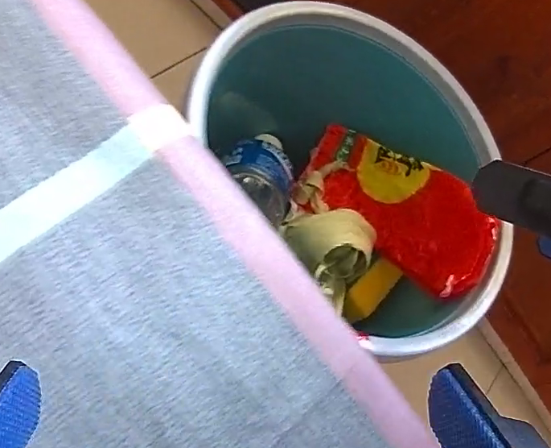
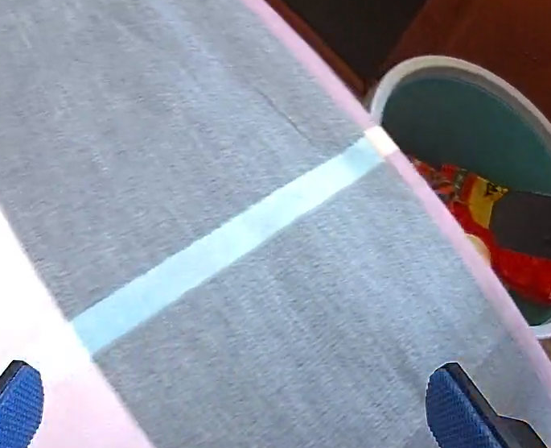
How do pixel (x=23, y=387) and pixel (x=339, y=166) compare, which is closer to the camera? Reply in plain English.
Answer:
In the comparison between pixel (x=23, y=387) and pixel (x=339, y=166), the closer to the camera is pixel (x=23, y=387).
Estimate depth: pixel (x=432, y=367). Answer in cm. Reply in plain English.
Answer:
The range from the camera to pixel (x=432, y=367) is 19.7 centimeters.
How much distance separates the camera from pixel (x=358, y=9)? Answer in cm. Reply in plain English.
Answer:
Pixel (x=358, y=9) sits 73.5 centimeters from the camera.
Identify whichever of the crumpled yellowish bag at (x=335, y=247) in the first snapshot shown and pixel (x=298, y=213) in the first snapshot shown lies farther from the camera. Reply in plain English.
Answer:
Of the crumpled yellowish bag at (x=335, y=247) in the first snapshot shown and pixel (x=298, y=213) in the first snapshot shown, the more remote from the camera is pixel (x=298, y=213) in the first snapshot shown.
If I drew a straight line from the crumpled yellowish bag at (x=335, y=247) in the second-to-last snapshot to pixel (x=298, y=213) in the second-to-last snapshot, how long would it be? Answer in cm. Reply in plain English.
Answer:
As the crow flies, the crumpled yellowish bag at (x=335, y=247) in the second-to-last snapshot to pixel (x=298, y=213) in the second-to-last snapshot is 10.5 centimeters.
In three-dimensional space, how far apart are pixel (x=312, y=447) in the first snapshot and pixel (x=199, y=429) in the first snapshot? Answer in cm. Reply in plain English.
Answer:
Going straight from pixel (x=312, y=447) in the first snapshot to pixel (x=199, y=429) in the first snapshot covers 4.1 centimeters.
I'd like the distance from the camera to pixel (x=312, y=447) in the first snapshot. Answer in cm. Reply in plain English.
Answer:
The distance between the camera and pixel (x=312, y=447) in the first snapshot comes out to 16.0 centimeters.
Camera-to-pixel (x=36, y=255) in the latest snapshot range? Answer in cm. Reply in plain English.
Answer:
The camera is separated from pixel (x=36, y=255) in the latest snapshot by 16.8 centimeters.
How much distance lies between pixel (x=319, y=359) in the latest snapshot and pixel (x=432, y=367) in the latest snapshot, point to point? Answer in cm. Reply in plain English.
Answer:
Pixel (x=319, y=359) in the latest snapshot and pixel (x=432, y=367) in the latest snapshot sit about 5.2 centimeters from each other.
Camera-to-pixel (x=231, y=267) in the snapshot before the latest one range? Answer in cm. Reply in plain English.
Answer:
As far as I can tell, pixel (x=231, y=267) in the snapshot before the latest one is 16.9 centimeters from the camera.
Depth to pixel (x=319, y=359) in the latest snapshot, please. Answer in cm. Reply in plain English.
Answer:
From where the picture was taken, pixel (x=319, y=359) in the latest snapshot is about 18.6 centimeters away.
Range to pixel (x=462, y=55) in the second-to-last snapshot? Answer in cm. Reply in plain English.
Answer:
The depth of pixel (x=462, y=55) in the second-to-last snapshot is 53.1 centimeters.
